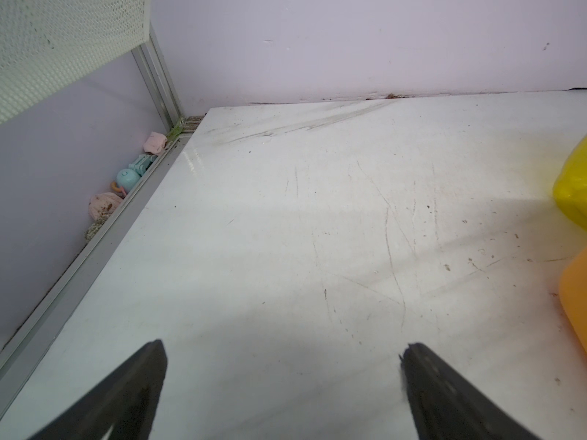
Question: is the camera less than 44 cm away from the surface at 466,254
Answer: yes

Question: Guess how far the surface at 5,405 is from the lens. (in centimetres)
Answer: I'd estimate 16.7 cm.

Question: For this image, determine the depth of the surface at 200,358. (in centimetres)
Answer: I'd estimate 17.0 cm.

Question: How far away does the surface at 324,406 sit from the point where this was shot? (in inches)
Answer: It's about 5.8 in away.

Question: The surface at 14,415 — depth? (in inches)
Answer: Estimated at 6.2 in.

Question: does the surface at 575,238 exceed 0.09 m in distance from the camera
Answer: yes

